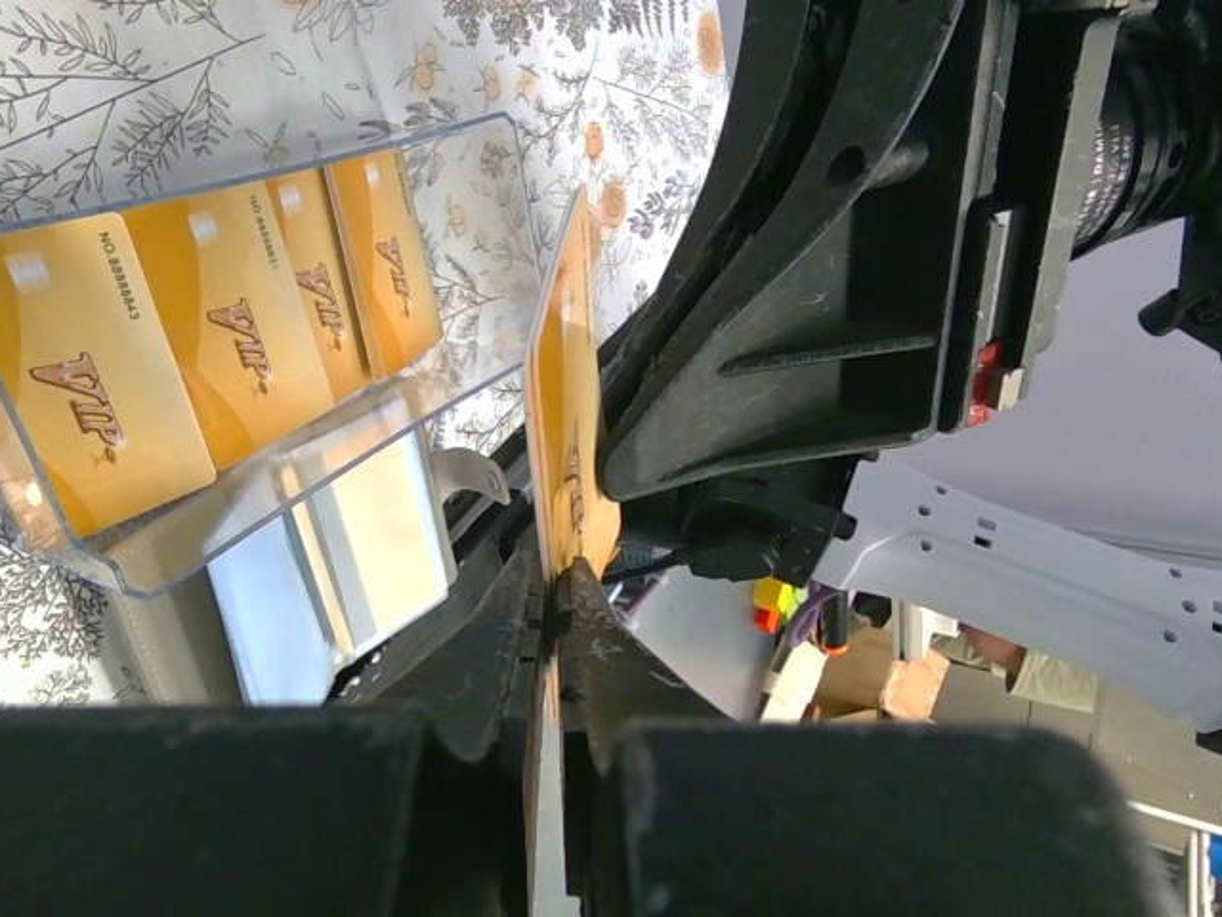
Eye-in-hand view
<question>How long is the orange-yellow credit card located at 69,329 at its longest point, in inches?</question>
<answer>approximately 3.3 in</answer>
